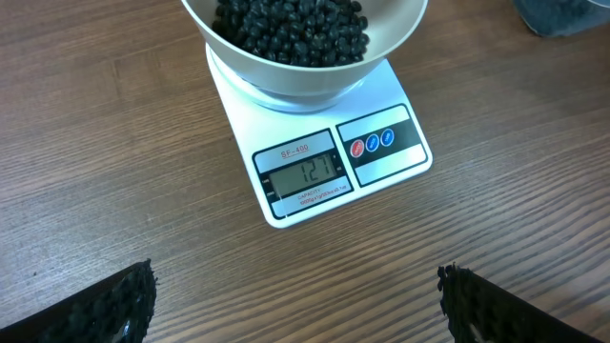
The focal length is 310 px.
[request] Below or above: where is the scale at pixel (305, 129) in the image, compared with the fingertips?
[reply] Above.
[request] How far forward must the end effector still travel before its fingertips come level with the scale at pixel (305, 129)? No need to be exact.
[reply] 17 centimeters.
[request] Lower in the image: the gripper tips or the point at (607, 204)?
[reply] The gripper tips.
